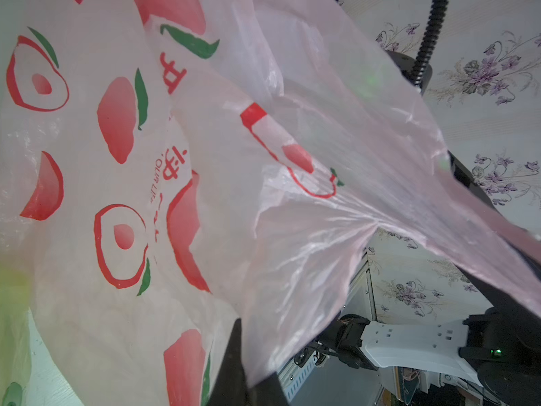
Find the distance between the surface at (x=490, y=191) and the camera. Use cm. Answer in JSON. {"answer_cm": 57.9}
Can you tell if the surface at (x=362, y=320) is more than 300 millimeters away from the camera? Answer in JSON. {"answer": true}
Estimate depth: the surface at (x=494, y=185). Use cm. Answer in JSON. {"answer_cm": 57.1}
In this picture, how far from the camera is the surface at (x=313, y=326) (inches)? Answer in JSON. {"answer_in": 3.3}
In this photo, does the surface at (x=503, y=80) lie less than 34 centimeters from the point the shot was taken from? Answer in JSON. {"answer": false}
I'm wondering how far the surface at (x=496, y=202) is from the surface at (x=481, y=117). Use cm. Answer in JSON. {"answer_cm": 18.5}
